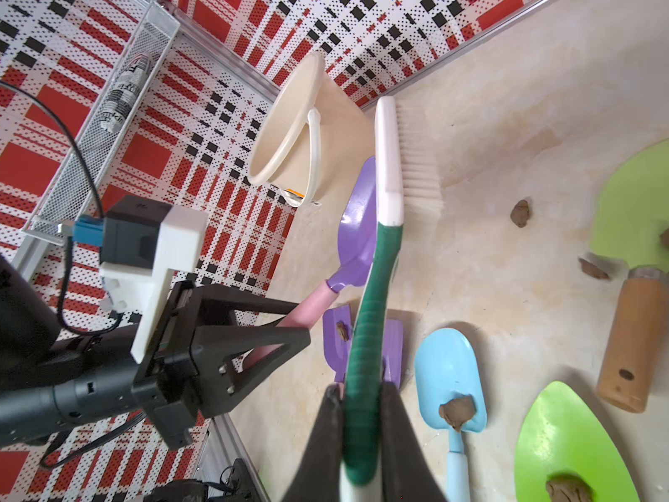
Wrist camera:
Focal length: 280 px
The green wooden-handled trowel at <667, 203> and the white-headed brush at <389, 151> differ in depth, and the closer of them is the white-headed brush.
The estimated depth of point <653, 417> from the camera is 16.2 centimetres.
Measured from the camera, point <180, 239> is 17.1 centimetres away.
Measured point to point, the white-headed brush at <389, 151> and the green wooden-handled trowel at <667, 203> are 22.6 centimetres apart.
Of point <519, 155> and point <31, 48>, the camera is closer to point <519, 155>.
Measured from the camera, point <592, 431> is 17.3 centimetres away.
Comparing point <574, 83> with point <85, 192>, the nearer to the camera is point <574, 83>.
